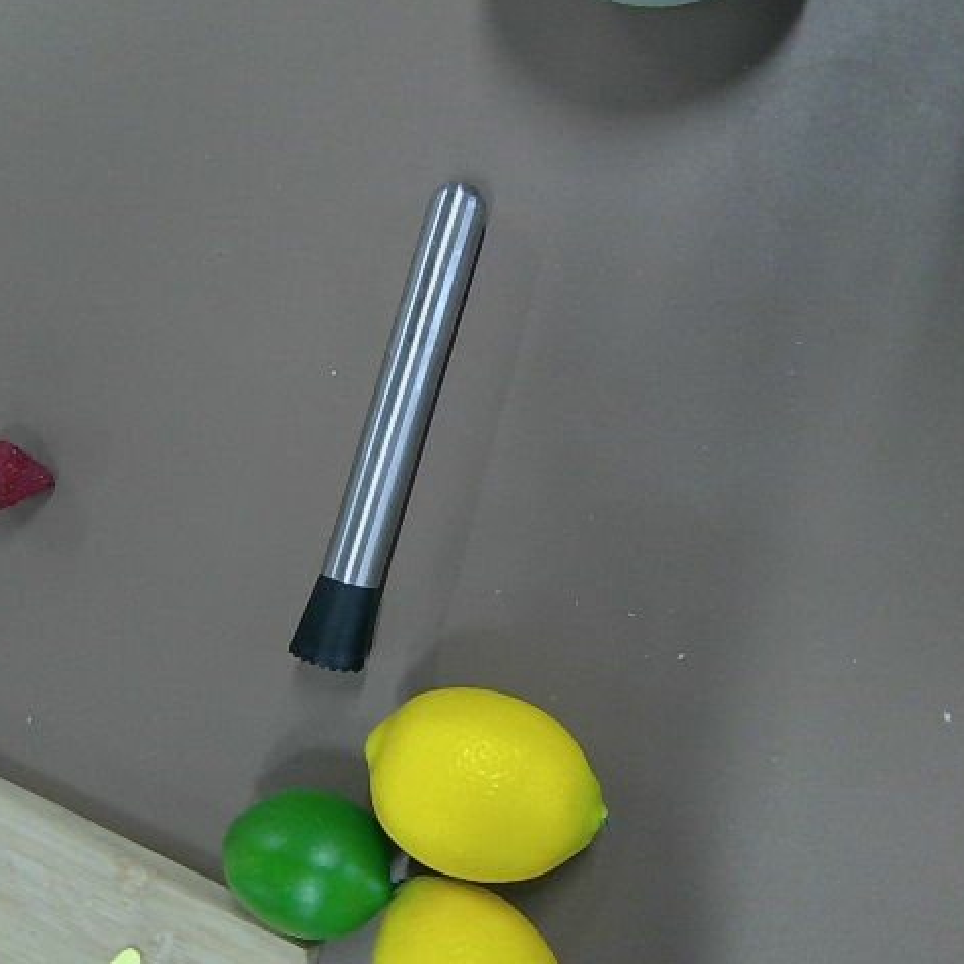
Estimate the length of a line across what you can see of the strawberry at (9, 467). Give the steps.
True size: about 2.9 cm
Opposite edges: (9, 442), (9, 505)
Apparent size = 505 - 442 = 63 px
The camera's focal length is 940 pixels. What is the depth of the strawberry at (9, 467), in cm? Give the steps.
Distance = focal length * true size / apparent size = 940 * 2.9 / 63 = 43.3 cm
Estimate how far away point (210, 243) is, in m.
0.434
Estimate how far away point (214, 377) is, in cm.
42.9
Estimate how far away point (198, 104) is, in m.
0.441
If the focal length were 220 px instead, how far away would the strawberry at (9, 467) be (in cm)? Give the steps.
Distance = focal length * true size / apparent size = 220 * 2.9 / 63 = 10.1 cm
